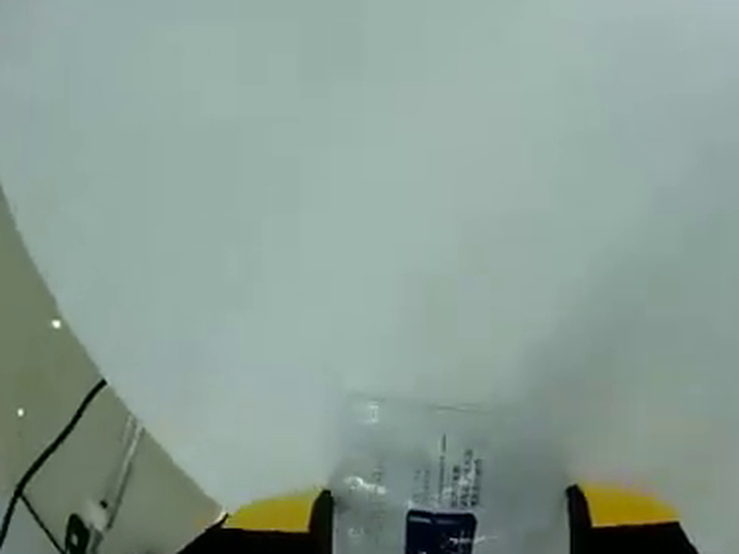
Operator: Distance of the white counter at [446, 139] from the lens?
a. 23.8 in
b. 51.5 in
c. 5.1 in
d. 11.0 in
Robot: c. 5.1 in
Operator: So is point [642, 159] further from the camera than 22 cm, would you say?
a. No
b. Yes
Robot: a. No
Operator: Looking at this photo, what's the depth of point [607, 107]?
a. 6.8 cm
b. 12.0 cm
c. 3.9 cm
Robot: b. 12.0 cm
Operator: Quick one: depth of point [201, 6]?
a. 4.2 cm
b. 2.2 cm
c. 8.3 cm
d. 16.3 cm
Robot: d. 16.3 cm
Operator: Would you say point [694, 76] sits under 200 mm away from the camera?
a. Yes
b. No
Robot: a. Yes
